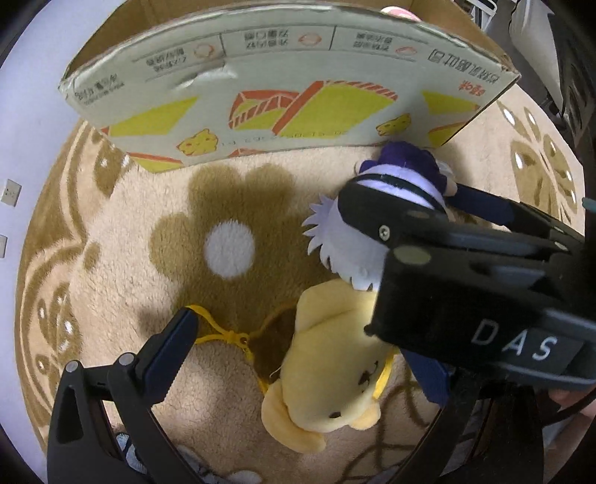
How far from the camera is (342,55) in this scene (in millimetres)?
69

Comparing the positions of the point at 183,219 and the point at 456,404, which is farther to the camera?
the point at 183,219

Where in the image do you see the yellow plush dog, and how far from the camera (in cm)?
[331,357], 9.2 cm

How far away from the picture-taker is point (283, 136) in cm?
13.2

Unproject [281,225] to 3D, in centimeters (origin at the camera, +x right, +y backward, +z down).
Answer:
(-0.9, -14.2, -1.1)

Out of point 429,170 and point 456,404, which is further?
point 429,170

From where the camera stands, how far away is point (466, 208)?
0.13 metres

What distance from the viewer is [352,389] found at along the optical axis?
0.294 ft

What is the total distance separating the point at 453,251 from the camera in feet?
0.14

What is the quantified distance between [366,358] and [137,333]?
141mm

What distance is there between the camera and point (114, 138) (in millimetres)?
88

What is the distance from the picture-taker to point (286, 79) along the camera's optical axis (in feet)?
0.27

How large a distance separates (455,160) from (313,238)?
0.499 feet

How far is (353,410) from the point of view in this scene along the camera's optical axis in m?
0.09

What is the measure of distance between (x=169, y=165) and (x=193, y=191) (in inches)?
1.08

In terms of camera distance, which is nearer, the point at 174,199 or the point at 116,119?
the point at 116,119

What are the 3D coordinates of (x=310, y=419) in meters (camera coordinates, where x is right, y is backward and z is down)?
(0.008, -0.090, 0.089)

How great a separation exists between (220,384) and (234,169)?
0.14 metres
